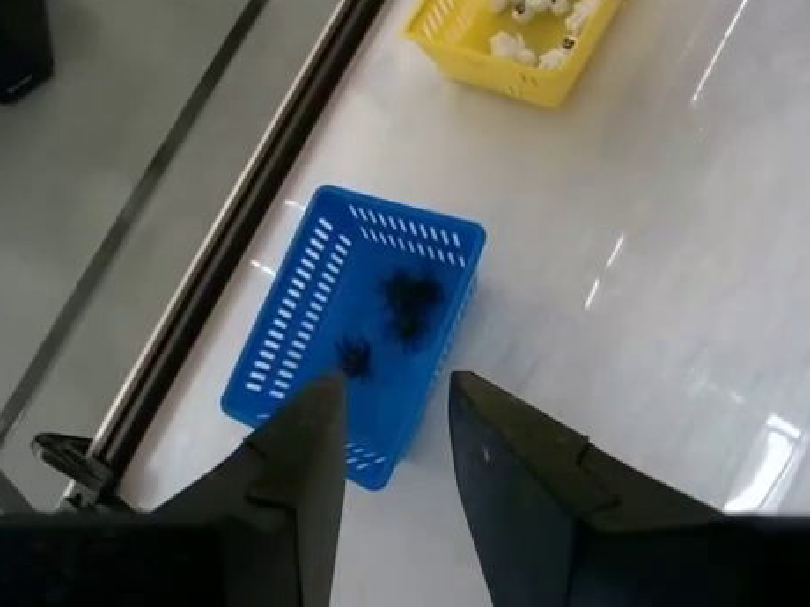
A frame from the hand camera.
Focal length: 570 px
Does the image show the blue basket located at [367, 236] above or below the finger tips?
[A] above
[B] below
A
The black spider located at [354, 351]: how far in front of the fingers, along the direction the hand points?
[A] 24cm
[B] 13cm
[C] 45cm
A
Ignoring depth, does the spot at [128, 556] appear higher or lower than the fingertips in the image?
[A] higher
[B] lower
B
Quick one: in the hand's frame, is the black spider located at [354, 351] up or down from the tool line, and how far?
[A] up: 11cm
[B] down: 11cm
B
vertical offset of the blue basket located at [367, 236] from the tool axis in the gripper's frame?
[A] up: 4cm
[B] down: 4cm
B
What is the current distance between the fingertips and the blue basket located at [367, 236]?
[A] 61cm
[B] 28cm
B
